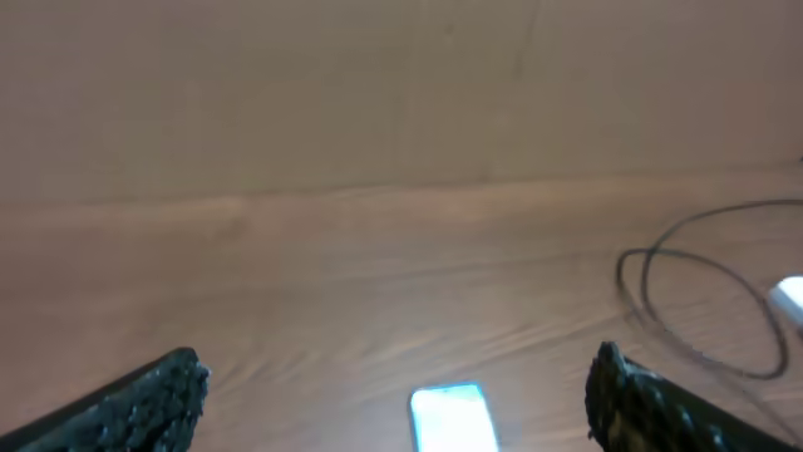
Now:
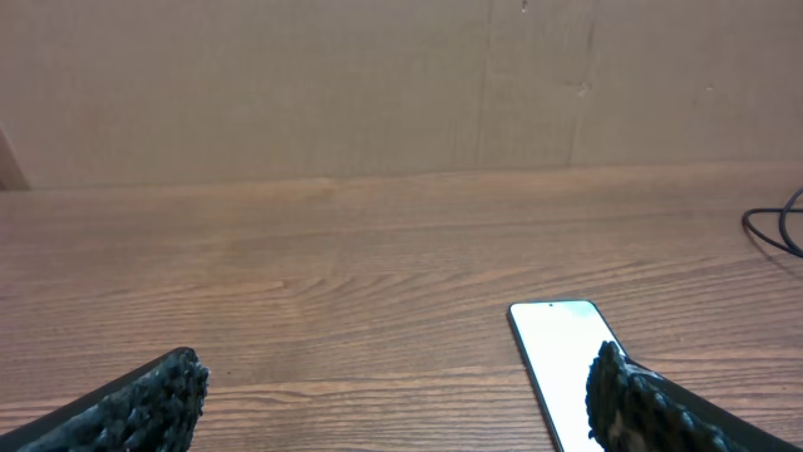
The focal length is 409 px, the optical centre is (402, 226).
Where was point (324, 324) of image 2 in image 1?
[243, 425]
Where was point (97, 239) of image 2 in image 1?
out of view
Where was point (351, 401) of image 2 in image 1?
out of view
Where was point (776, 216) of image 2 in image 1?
[643, 259]
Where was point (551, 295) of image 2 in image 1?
[446, 374]
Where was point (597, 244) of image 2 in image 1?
[493, 302]
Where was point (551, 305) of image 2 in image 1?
[446, 391]
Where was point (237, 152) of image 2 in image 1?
[128, 174]
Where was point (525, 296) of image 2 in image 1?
[424, 377]
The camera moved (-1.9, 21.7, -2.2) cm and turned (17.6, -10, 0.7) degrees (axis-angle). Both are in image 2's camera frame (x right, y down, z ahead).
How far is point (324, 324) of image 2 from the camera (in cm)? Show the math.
Same point in image 1: (243, 425)
Lens distortion: small
Without the rotation = (243, 425) rotated by (-17.6, 10, -0.7) degrees = (298, 598)
Parallax in y = 598 - 324 = 274 px
Pixels from centre = 598 - 226 = 372 px
Depth = (focal length * move down - pixels from centre * move ahead) / parallax = (409 * 21.7 - 372 * (-2.2)) / 274 = (8875.3 - (-818.4)) / 274 = 9693.7 / 274 = 35.4 cm
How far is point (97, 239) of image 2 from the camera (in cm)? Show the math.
Same point in image 1: out of view, so can't triangulate
Depth by eye ~ 48.5 cm
